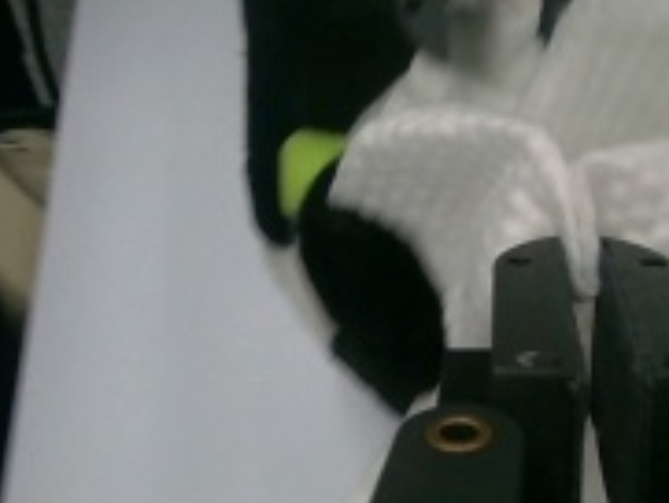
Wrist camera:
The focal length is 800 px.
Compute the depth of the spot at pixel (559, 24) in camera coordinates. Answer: 13.6 centimeters.
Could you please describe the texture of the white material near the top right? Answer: Knitted or woven-looking, with small bumps
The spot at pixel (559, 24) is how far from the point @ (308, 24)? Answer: 6.5 centimeters.
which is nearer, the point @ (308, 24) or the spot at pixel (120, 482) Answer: The point @ (308, 24).
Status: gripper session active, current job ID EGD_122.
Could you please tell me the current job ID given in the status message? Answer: EGD_122
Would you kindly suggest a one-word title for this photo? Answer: Grasp
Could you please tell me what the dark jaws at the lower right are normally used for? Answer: Gripping and holding objects
